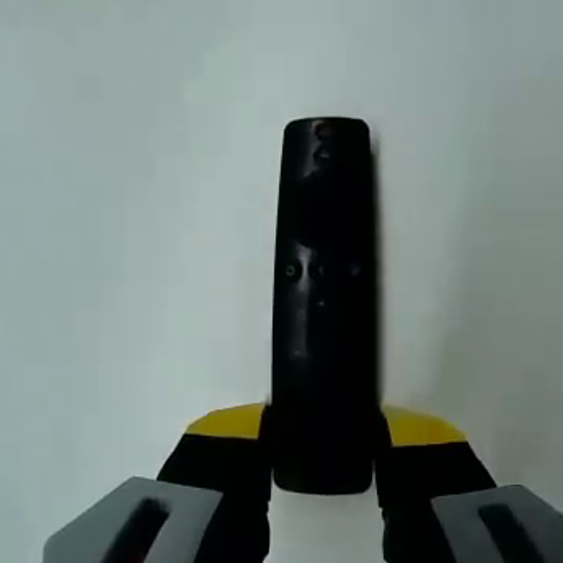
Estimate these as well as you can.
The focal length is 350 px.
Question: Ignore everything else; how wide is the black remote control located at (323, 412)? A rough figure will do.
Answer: 0.04 meters

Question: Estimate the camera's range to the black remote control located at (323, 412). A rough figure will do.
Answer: 0.10 meters

